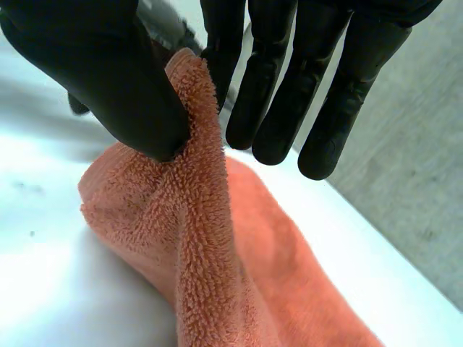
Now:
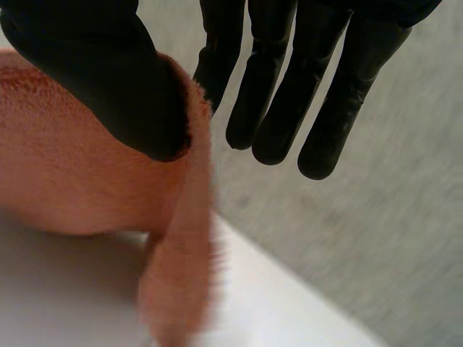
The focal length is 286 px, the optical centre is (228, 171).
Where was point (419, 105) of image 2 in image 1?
out of view
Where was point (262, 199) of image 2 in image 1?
[455, 240]
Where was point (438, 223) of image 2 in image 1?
out of view
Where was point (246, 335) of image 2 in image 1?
out of view
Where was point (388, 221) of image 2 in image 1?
out of view
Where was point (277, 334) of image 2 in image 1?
out of view
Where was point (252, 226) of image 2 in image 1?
[434, 266]
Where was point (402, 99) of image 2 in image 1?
out of view
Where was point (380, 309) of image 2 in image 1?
out of view
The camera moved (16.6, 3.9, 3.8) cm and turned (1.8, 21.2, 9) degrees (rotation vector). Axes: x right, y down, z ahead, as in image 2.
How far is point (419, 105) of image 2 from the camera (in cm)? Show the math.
In image 1: out of view, so can't triangulate
Estimated depth ≈ 55.5 cm
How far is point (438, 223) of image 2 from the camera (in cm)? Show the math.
In image 1: out of view, so can't triangulate
Estimated depth ≈ 55.3 cm
